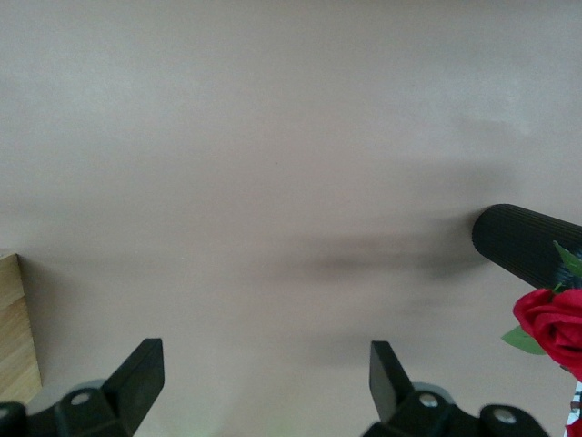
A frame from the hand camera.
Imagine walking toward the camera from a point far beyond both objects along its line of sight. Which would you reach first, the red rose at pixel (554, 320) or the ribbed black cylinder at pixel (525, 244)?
the ribbed black cylinder
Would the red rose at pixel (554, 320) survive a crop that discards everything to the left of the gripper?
yes
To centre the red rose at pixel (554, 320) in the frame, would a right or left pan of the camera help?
right
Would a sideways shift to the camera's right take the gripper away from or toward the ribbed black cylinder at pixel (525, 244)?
toward
